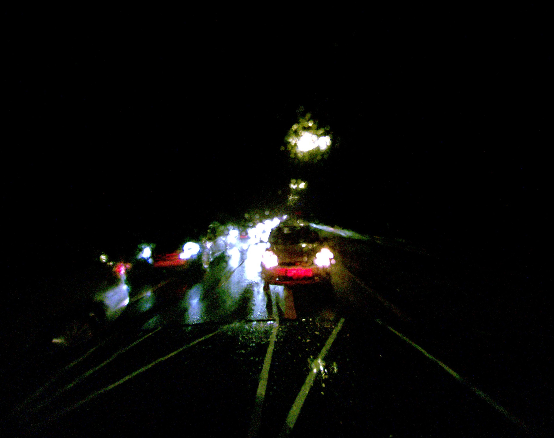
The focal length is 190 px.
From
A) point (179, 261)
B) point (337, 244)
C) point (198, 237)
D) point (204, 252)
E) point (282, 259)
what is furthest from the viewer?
point (337, 244)

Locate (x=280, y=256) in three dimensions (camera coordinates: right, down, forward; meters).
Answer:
(0.05, 0.80, 4.40)

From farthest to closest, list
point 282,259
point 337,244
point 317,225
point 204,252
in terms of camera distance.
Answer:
point 317,225 → point 337,244 → point 204,252 → point 282,259

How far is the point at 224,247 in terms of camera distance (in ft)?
27.6

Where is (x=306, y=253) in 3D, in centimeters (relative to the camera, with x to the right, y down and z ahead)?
(65, 75, 450)

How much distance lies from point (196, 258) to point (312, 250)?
358cm

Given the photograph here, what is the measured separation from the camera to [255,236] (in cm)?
1386

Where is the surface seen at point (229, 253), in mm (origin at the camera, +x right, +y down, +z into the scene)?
(-2331, 1555, 9404)

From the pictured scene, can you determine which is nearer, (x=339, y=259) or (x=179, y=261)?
(x=179, y=261)

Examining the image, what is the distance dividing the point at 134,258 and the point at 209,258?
2.08 m

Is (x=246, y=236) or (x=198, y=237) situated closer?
(x=198, y=237)

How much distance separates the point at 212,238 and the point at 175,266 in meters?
1.79

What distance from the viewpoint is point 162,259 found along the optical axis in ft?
18.2

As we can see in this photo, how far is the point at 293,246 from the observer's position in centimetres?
600

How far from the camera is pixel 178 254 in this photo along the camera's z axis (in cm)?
563

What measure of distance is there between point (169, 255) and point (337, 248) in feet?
25.0

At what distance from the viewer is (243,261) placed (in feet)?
26.1

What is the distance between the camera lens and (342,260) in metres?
7.47

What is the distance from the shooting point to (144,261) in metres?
5.88

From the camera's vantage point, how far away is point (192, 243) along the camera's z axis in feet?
20.4

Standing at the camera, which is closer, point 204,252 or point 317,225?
point 204,252

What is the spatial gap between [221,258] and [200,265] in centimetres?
278

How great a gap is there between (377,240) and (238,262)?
5.42m
